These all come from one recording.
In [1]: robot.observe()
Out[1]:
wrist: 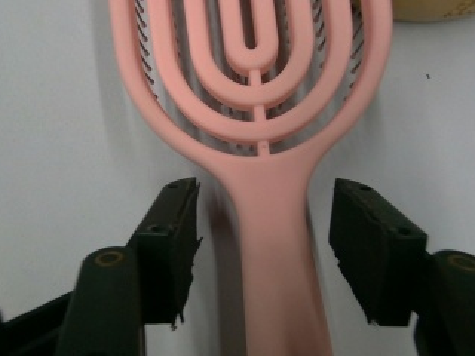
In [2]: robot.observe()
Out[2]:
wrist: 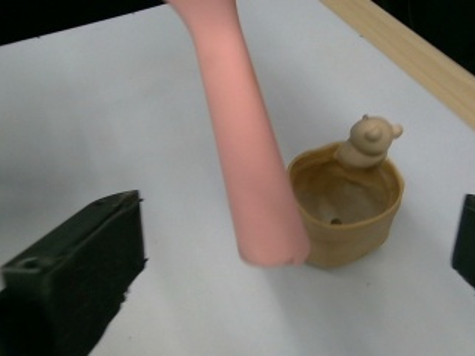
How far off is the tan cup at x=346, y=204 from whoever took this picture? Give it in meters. 0.249 m
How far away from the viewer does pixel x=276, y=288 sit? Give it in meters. 0.246 m
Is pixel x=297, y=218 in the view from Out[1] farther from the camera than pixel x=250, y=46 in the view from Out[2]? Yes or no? No
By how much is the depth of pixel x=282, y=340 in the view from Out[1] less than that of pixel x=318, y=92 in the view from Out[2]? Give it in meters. 0.283 m
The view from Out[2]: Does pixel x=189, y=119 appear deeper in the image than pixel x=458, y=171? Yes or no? Yes
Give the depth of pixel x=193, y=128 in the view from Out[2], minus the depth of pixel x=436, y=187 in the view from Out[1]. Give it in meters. 0.219 m
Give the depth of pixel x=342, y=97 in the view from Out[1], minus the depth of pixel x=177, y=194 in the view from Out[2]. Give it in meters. -0.181 m
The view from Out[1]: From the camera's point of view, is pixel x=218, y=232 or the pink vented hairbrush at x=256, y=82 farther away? Pixel x=218, y=232
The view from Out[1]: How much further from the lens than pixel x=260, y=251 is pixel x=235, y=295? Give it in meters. 0.031 m
